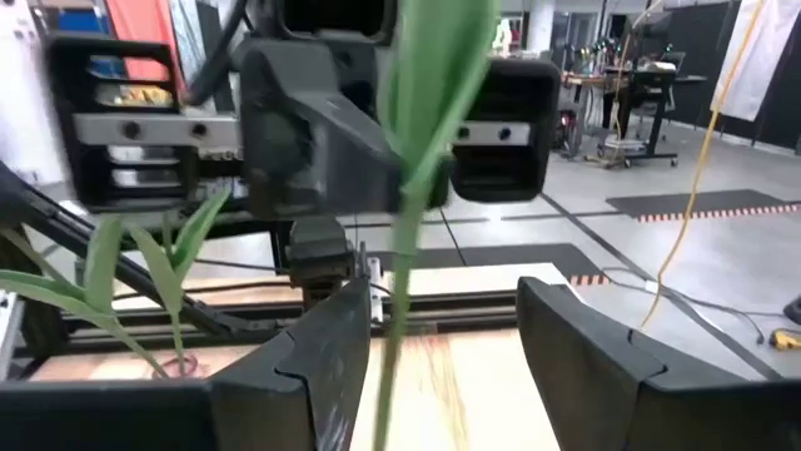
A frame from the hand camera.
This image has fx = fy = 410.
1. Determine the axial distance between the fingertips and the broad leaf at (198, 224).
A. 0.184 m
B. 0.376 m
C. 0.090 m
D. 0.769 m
A
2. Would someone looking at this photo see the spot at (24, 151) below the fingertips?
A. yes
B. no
B
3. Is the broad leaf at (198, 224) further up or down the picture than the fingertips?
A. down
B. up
B
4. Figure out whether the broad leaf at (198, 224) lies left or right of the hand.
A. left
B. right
A
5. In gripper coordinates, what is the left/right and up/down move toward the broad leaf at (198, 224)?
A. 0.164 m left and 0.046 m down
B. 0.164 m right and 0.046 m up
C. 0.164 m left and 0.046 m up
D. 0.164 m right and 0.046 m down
A
